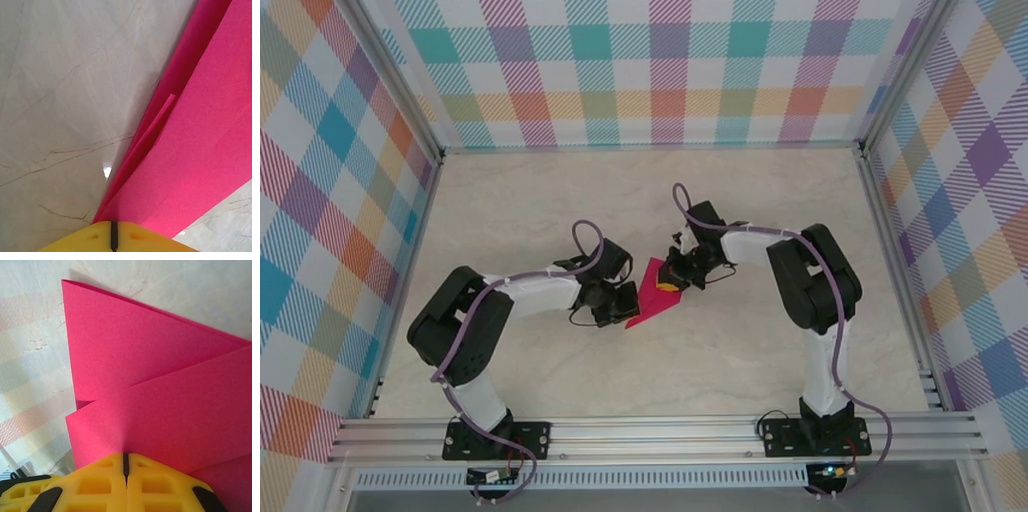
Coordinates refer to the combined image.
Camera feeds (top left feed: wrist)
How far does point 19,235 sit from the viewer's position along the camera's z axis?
75mm

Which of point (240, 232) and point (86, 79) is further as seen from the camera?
point (240, 232)

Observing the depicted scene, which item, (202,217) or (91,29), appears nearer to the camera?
(91,29)

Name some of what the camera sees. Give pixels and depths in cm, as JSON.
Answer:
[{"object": "folded layers", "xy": [216, 129], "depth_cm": 10.1}]

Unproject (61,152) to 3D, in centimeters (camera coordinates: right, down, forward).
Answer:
(-1.8, 0.8, 7.3)

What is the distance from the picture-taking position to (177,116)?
0.088 m

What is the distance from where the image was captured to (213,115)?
9.7 centimetres

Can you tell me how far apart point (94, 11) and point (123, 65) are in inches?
0.64

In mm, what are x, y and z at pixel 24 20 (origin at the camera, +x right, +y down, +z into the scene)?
(-23, -23, 58)

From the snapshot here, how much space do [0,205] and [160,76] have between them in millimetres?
59

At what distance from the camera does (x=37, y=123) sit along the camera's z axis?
0.067m

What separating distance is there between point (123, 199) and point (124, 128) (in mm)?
25

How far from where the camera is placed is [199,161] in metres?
0.102

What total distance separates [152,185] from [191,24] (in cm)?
5.4

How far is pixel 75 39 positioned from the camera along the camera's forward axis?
2.57 inches

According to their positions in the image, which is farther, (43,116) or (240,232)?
(240,232)

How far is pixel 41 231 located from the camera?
78 millimetres

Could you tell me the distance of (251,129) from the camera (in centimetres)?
11.3
